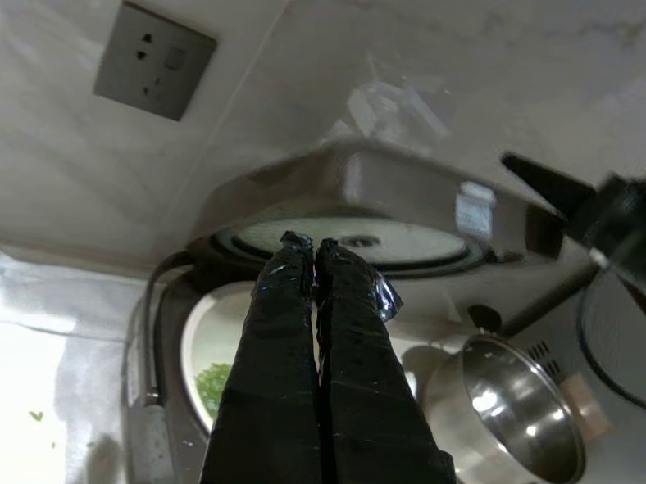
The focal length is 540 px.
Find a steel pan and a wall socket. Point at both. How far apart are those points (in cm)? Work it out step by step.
Steel pan: at (511, 418), depth ~ 88.5 cm
Wall socket: at (153, 62), depth ~ 50.5 cm
Offset in the image plane ~ 67.4 cm
Depth offset = 88.5 - 50.5 = 38.0 cm
Total distance = sqrt(offset in the image plane**2 + depth offset**2) = sqrt(67.4**2 + 38.0**2) = 77.4 cm
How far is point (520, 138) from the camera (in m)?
0.696
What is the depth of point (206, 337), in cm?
59.1
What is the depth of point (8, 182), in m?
0.575
